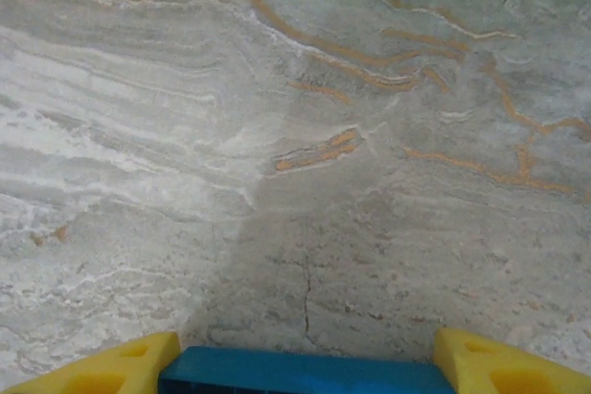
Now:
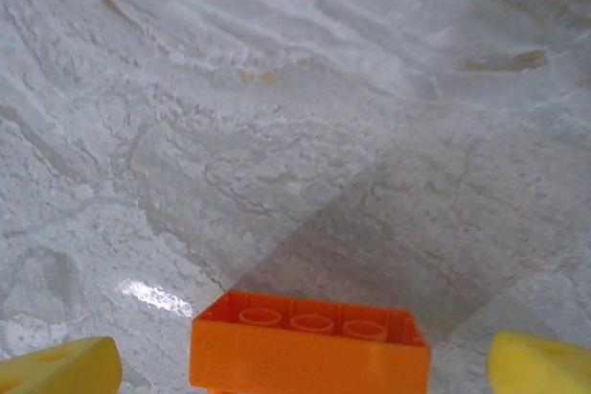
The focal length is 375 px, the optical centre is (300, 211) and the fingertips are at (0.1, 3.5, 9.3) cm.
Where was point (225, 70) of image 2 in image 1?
[13, 236]
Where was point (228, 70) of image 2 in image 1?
[16, 236]
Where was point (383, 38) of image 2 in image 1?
[175, 158]
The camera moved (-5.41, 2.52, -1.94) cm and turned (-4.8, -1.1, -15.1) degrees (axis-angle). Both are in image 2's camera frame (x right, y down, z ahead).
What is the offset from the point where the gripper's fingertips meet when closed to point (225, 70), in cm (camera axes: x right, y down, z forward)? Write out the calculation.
In image 1: (13, 236)
Lens distortion: small
Without the rotation = (13, 236) rotated by (4.8, 1.1, 15.1) degrees = (30, 131)
Disparity in x = 30 - 225 = -195 px
Pixels from centre = 30 - 300 = -270 px
Depth = (focal length × move right - pixels from centre × move ahead) / disparity = (375 × (-5.41) - (-270) × (-1.94)) / (-195) = (-2028.75 - 523.8) / (-195) = -2552.55 / (-195) = 13.1 cm
Right of the camera = (x - centre x) × depth / focal length = (225 - 300) × 13.1 / 375 = -2.6 cm
Down from the camera = (y - centre y) × depth / focal length = (70 - 211) × 13.1 / 375 = -4.9 cm
From the fingertips = (right, down, depth) - fingertips = (-2.6, -4.9, 13.1) - (0.1, 3.5, 9.3) = (-2.7, -8.4, 3.8) cm
Between the fingers? no
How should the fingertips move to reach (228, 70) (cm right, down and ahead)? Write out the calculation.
In image 1: (16, 236)
Lens distortion: small
Without the rotation = (16, 236) rotated by (4.8, 1.1, 15.1) degrees = (33, 131)
Disparity in x = 33 - 228 = -195 px
Pixels from centre = 33 - 300 = -267 px
Depth = (focal length × move right - pixels from centre × move ahead) / disparity = (375 × (-5.41) - (-267) × (-1.94)) / (-195) = (-2028.75 - 517.98) / (-195) = -2546.73 / (-195) = 13.1 cm
Right of the camera = (x - centre x) × depth / focal length = (228 - 300) × 13.1 / 375 = -2.5 cm
Down from the camera = (y - centre y) × depth / focal length = (70 - 211) × 13.1 / 375 = -4.9 cm
From the fingertips = (right, down, depth) - fingertips = (-2.5, -4.9, 13.1) - (0.1, 3.5, 9.3) = (-2.6, -8.4, 3.8) cm
Between the fingers? no
